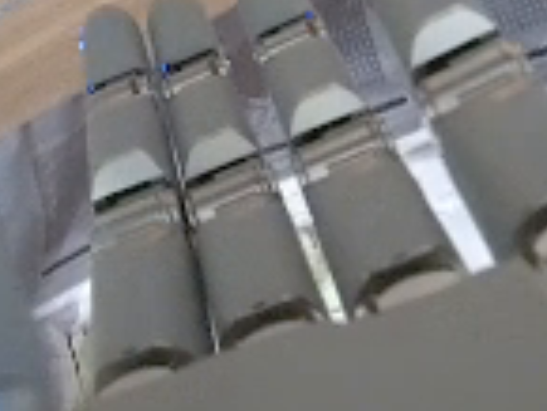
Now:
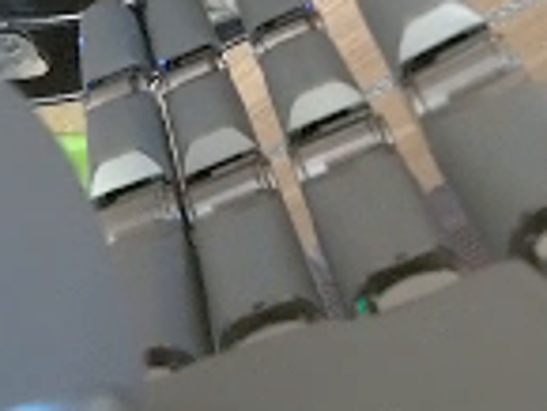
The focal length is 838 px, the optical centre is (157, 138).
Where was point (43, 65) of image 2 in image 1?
out of view
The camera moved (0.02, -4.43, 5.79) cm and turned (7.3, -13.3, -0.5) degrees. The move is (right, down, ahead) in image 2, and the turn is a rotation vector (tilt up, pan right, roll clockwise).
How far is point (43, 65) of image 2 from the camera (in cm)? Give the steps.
Match in image 1: out of view, so can't triangulate
Depth ≈ 28.8 cm
